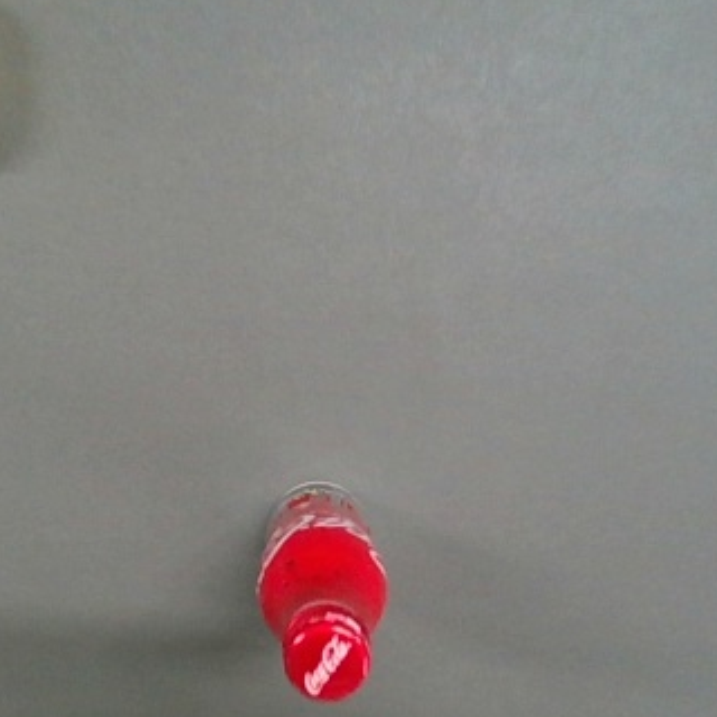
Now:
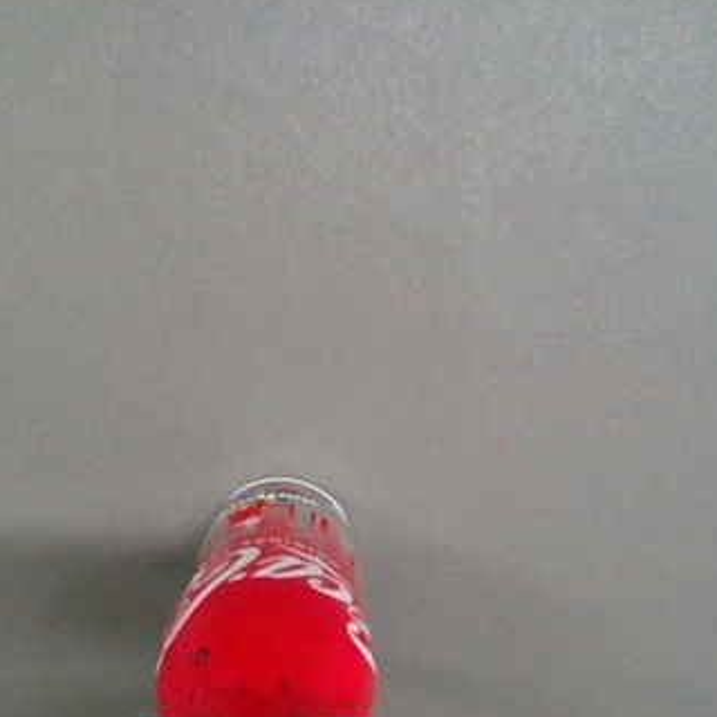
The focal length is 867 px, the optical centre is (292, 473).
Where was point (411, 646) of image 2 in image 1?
[409, 597]
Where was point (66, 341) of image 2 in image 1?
[174, 395]
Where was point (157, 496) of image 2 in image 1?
[235, 496]
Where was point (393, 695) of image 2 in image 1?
[398, 633]
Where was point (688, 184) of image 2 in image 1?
[582, 281]
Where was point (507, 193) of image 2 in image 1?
[462, 291]
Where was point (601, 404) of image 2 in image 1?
[532, 428]
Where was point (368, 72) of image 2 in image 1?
[368, 218]
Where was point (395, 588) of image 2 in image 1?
[397, 556]
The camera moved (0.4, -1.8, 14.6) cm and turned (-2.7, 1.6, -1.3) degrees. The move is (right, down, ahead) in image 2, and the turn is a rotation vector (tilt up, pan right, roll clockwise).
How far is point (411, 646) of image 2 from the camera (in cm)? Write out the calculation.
Match in image 1: (409, 597)
Lens distortion: small
Corrected for the turn = (409, 597) rotated by (2.7, -1.6, 1.3) degrees = (381, 558)
Disparity in y = 558 − 646 = -88 px
Pixels from centre = 558 − 473 = 85 px
Depth = (focal length × move down − pixels from centre × move ahead) / disparity = (867 × (-1.8) − 85 × 14.6) / (-88) = (-1560.6 − 1241) / (-88) = -2801.6 / (-88) = 31.8 cm
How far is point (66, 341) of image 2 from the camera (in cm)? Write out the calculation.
Match in image 1: (174, 395)
Lens distortion: small
Corrected for the turn = (174, 395) rotated by (2.7, -1.6, 1.3) degrees = (151, 350)
Disparity in x = 151 − 66 = 85 px
Pixels from centre = 151 − 292 = -141 px
Depth = (focal length × move right − pixels from centre × move ahead) / disparity = (867 × 0.4 − (-141) × 14.6) / 85 = (346.8 − (-2058.6)) / 85 = 2405.4 / 85 = 28.3 cm
